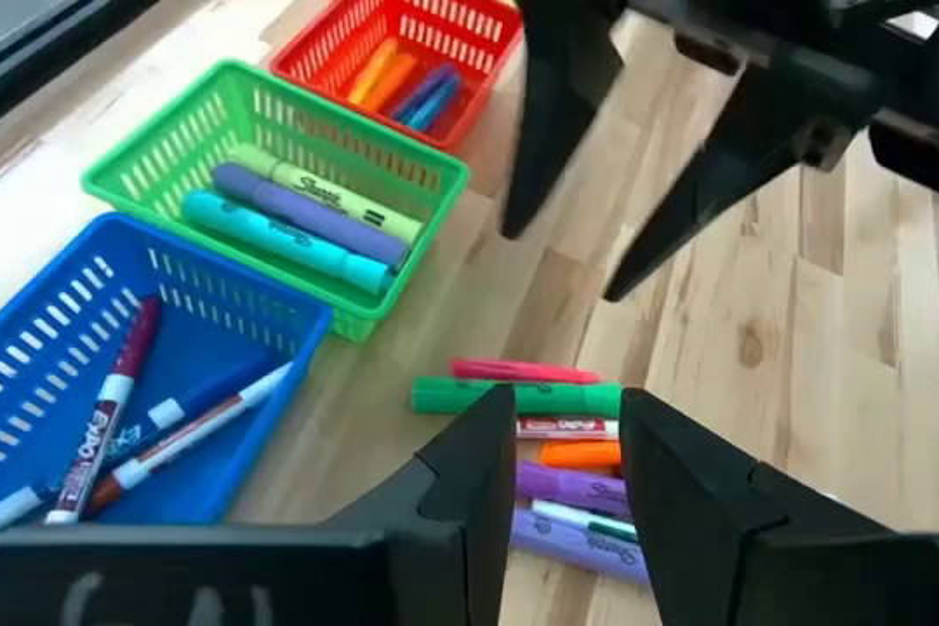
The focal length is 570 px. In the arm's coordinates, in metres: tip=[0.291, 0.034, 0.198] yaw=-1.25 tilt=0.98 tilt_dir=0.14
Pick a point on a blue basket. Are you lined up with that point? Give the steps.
Blue basket: pixel (42, 350)
Spot straight below the gripper: (448, 586)
Offset right in the image ≈ -0.184 m
Offset up in the image ≈ 0.077 m
Image right, in the arm's axes = (cos(yaw), sin(yaw)) = (cos(-1.25), sin(-1.25)) = (0.315, -0.949)
Image up, in the arm's axes = (-sin(yaw), cos(yaw)) = (0.949, 0.315)
Move = offset right × image right + offset up × image up = -0.184 × (0.315, -0.949) + 0.077 × (0.949, 0.315) = (0.015, 0.199) m
Target = tip + move = (0.291, 0.034) + (0.015, 0.199) = (0.306, 0.233) m
Length of the move = √(0.015² + 0.199²) = 0.200 m
Lined up (within 0.02 m)? 0.200 ≥ 0.02, so no
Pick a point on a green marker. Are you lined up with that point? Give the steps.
Green marker: pixel (440, 393)
Spot straight below the gripper: (448, 586)
Offset right in the image ≈ -0.013 m
Offset up in the image ≈ 0.091 m
Image right, in the arm's axes = (cos(yaw), sin(yaw)) = (cos(-1.25), sin(-1.25)) = (0.315, -0.949)
Image up, in the arm's axes = (-sin(yaw), cos(yaw)) = (0.949, 0.315)
Move = offset right × image right + offset up × image up = -0.013 × (0.315, -0.949) + 0.091 × (0.949, 0.315) = (0.082, 0.041) m
Target = tip + move = (0.291, 0.034) + (0.082, 0.041) = (0.373, 0.075) m
Length of the move = √(0.082² + 0.041²) = 0.092 m
Lined up (within 0.02 m)? 0.092 ≥ 0.02, so no
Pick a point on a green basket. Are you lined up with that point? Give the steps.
Green basket: pixel (239, 106)
Spot straight below the gripper: (448, 586)
Offset right in the image ≈ -0.147 m
Offset up in the image ≈ 0.239 m
Image right, in the arm's axes = (cos(yaw), sin(yaw)) = (cos(-1.25), sin(-1.25)) = (0.315, -0.949)
Image up, in the arm's axes = (-sin(yaw), cos(yaw)) = (0.949, 0.315)
Move = offset right × image right + offset up × image up = -0.147 × (0.315, -0.949) + 0.239 × (0.949, 0.315) = (0.181, 0.215) m
Target = tip + move = (0.291, 0.034) + (0.181, 0.215) = (0.472, 0.249) m
Length of the move = √(0.181² + 0.215²) = 0.281 m
Lined up (within 0.02 m)? 0.281 ≥ 0.02, so no
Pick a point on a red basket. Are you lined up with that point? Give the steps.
Red basket: pixel (459, 32)
Spot straight below the gripper: (448, 586)
Offset right in the image ≈ -0.027 m
Offset up in the image ≈ 0.362 m
Image right, in the arm's axes = (cos(yaw), sin(yaw)) = (cos(-1.25), sin(-1.25)) = (0.315, -0.949)
Image up, in the arm's axes = (-sin(yaw), cos(yaw)) = (0.949, 0.315)
Move = offset right × image right + offset up × image up = -0.027 × (0.315, -0.949) + 0.362 × (0.949, 0.315) = (0.335, 0.140) m
Target = tip + move = (0.291, 0.034) + (0.335, 0.140) = (0.626, 0.174) m
Length of the move = √(0.335² + 0.140²) = 0.363 m
Lined up (within 0.02 m)? 0.363 ≥ 0.02, so no
